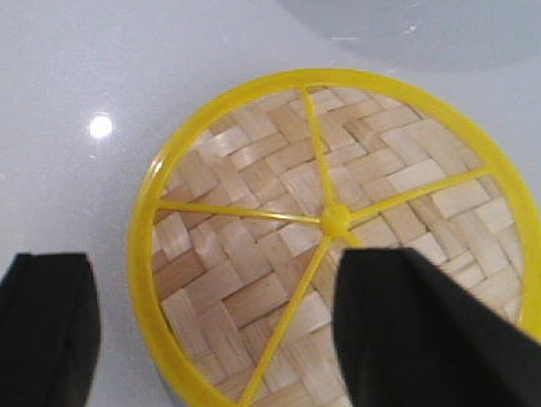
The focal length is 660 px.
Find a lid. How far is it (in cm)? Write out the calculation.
Location: (300, 166)
Endpoints: (158, 364), (490, 142)
Span in the image = √((490 − 158)² + (364 − 142)²) = 399 px
Actual span ≈ 22.1 cm
Distance = focal length × actual span ÷ span in the image = 660 × 22.1 ÷ 399 = 36.6 cm
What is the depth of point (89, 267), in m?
0.10
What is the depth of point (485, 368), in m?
0.07
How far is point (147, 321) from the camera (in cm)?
34.4
